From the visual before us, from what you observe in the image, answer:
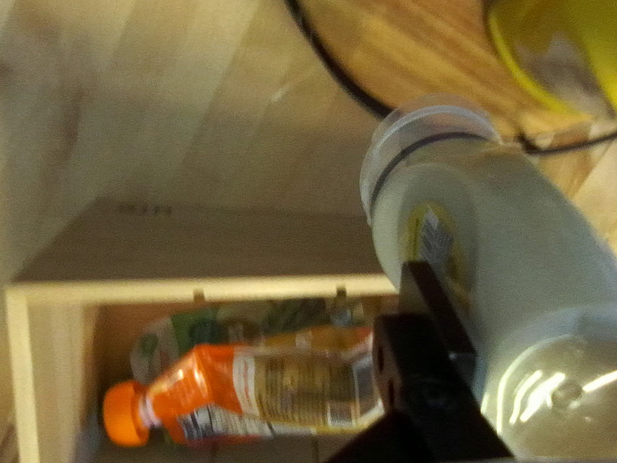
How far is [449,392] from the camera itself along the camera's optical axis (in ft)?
0.38

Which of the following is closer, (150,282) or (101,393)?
(150,282)

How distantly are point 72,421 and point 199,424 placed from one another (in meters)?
0.07

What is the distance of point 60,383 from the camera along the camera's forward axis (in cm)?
31.1

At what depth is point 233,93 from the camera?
36.7cm

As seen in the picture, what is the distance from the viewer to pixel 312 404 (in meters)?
0.33

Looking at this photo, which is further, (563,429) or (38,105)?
(38,105)

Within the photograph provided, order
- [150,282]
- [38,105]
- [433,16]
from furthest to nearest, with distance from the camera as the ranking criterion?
[38,105] > [433,16] > [150,282]

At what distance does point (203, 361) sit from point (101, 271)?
0.264 feet

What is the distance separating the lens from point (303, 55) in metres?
0.36

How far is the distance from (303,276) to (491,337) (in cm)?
16.9

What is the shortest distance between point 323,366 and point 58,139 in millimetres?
188

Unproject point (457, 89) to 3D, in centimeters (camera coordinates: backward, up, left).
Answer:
(-34.8, 6.9, -7.2)

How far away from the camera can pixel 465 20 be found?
33.6cm

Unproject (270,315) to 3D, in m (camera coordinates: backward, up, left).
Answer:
(-0.376, -0.046, 0.021)

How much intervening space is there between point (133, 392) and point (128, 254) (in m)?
0.08

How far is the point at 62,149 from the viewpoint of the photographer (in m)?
0.37

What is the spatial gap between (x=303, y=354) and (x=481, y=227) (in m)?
0.20

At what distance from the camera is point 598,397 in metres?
0.13

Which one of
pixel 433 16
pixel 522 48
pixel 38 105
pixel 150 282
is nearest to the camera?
pixel 150 282

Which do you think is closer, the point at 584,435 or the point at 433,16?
the point at 584,435

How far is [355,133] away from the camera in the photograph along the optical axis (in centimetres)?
37.6

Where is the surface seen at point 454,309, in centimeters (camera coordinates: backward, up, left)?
(-13.5, -1.5, -2.8)
